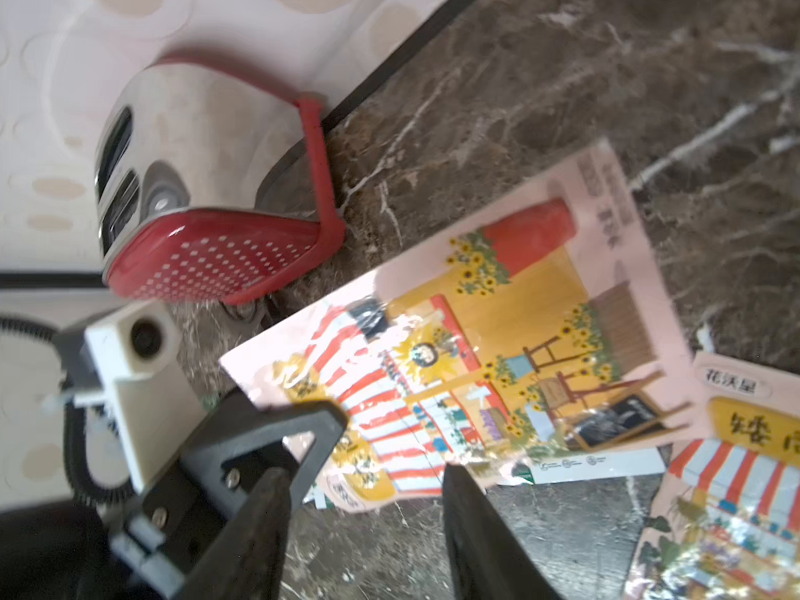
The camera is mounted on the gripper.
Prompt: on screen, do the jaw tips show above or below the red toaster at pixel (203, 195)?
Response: Below.

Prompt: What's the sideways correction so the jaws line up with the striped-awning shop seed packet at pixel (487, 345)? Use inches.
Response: Right 1.8 in.

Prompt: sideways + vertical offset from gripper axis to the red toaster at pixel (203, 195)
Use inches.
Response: Left 5.5 in / up 0.9 in.

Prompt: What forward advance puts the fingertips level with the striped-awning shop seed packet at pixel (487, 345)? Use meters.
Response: 0.046 m.

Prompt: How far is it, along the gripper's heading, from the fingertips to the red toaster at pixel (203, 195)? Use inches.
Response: 9.1 in.

